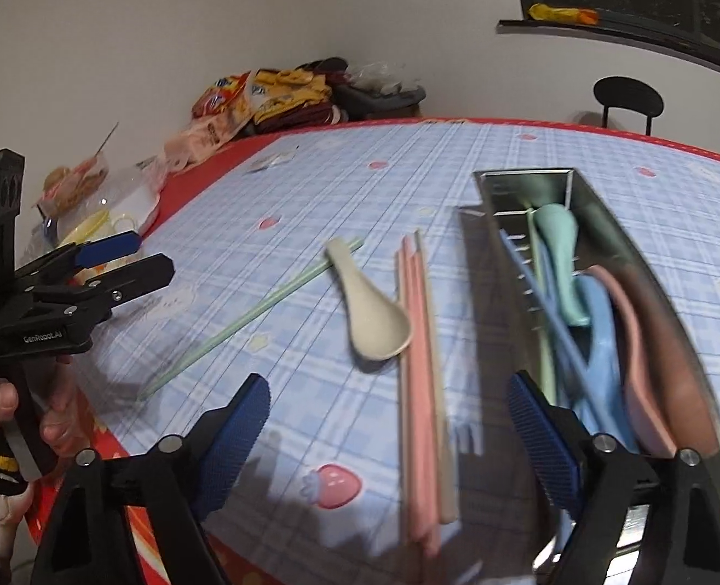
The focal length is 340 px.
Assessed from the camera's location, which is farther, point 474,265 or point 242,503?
point 474,265

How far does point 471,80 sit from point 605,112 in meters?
0.506

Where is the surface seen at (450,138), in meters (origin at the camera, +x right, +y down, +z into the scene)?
(0.130, -0.224, 0.442)

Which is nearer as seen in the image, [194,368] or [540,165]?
[194,368]

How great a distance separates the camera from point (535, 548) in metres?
0.098

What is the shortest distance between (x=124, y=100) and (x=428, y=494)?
0.954m

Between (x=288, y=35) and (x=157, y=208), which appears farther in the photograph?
(x=288, y=35)

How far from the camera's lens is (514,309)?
0.487 ft

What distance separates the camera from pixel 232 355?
0.227m

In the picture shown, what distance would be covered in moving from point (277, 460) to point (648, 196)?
40.8 cm

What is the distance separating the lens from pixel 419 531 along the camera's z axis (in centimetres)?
11.4

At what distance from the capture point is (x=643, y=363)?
0.126 metres

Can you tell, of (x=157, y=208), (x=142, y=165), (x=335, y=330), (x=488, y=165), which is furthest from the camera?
(x=142, y=165)

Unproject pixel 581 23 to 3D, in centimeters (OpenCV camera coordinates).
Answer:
(71.3, -89.5, 65.8)

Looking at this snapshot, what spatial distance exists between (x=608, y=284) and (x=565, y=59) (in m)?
1.154

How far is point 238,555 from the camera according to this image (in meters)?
0.123

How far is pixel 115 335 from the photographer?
0.925 ft

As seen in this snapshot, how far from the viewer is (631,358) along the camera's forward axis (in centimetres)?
12.7

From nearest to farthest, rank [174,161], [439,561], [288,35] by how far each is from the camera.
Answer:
1. [439,561]
2. [174,161]
3. [288,35]

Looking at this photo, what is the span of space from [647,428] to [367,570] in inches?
5.44

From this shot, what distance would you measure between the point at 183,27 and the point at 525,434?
111.8 centimetres

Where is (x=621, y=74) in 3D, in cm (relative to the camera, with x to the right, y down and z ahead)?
(89.2, -75.7, 71.1)

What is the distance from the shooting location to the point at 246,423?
0.094m
